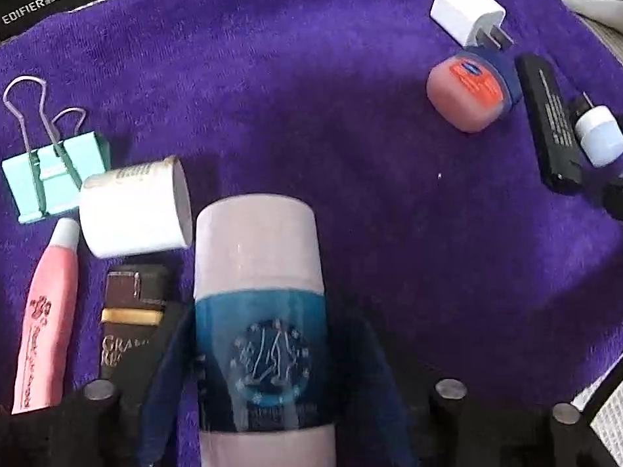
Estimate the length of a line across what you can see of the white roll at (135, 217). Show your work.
Real span ≈ 2.8 cm
Opposite edges: (129, 166), (140, 254)
Span in the image = √((140 − 129)² + (254 − 166)²) = 89 px
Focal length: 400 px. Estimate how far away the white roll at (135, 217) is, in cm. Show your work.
Depth = focal length × real span / span in the image = 400 × 2.8 / 89 = 12.6 cm
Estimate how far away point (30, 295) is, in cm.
11.7
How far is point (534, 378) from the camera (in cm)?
11.4
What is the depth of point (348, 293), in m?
0.130
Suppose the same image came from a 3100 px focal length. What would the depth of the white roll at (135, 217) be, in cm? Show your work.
Depth = focal length × real span / span in the image = 3100 × 2.8 / 89 = 97.5 cm
